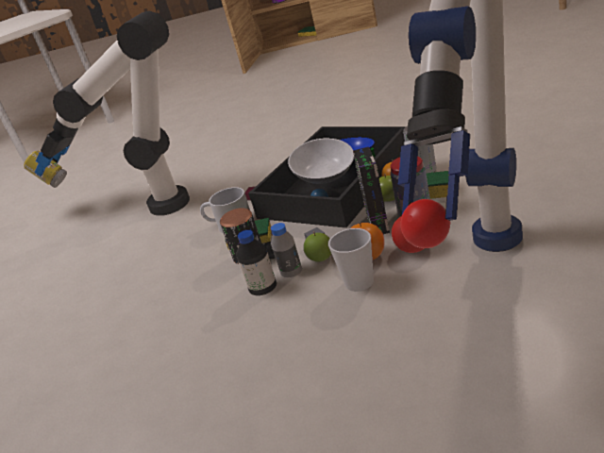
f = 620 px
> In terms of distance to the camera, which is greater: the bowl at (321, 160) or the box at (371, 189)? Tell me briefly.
Probably the bowl.
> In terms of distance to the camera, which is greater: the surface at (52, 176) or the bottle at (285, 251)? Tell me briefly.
Probably the surface at (52, 176).
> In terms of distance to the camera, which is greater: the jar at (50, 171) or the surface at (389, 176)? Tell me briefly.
Probably the jar at (50, 171).
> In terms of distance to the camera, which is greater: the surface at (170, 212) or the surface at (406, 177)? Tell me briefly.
Probably the surface at (170, 212).
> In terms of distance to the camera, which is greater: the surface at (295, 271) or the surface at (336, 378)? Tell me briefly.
Probably the surface at (295, 271).
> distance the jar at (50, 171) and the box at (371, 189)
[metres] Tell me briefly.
Straight line: 0.97 metres.
